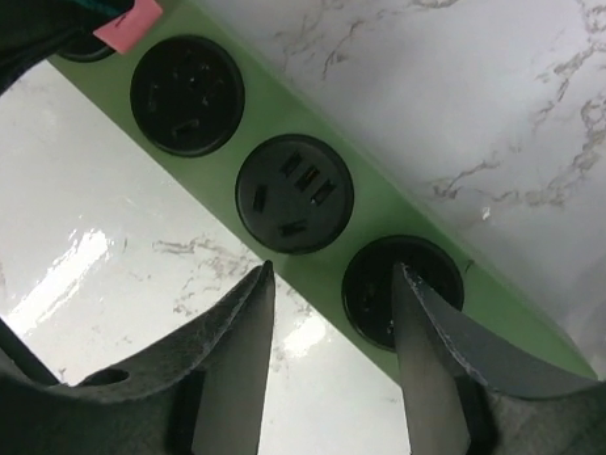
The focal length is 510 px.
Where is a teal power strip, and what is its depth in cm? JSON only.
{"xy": [276, 109], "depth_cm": 15.9}
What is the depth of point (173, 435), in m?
0.06
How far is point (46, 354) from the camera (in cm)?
24.1
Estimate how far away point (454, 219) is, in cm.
19.0
